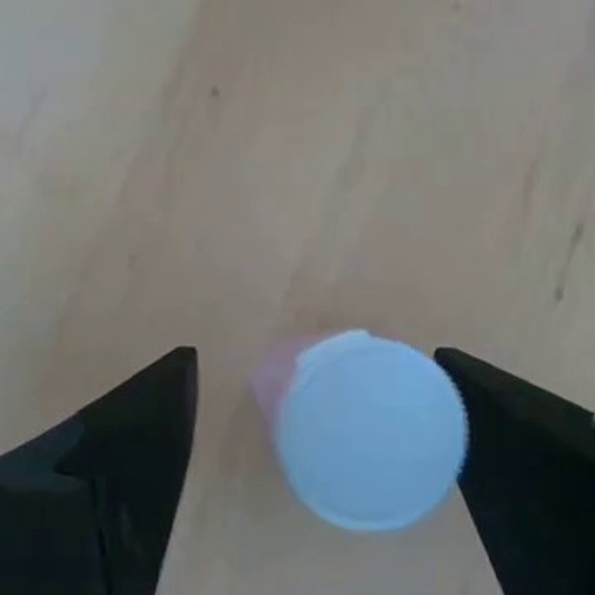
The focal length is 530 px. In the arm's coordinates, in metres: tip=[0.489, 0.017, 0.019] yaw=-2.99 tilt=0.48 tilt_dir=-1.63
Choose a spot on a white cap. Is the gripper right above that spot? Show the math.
White cap: pixel (372, 433)
Going straight down, the gripper lands at: (318, 382)
Offset right in the picture ≈ -0.001 m
Offset up in the picture ≈ -0.004 m
Picture right, in the arm's axes = (cos(yaw), sin(yaw)) = (cos(-2.99), sin(-2.99)) = (-0.989, -0.151)
Picture up, in the arm's axes = (-sin(yaw), cos(yaw)) = (0.151, -0.989)
Move = offset right × picture right + offset up × picture up = -0.001 × (-0.989, -0.151) + (-0.004) × (0.151, -0.989) = (0.000, 0.004) m
Target = tip + move = (0.489, 0.017) + (0.000, 0.004) = (0.489, 0.021) m
Length of the move = √(0.000² + 0.004²) = 0.004 m
Lined up (within 0.02 m)? 0.004 < 0.02, so yes
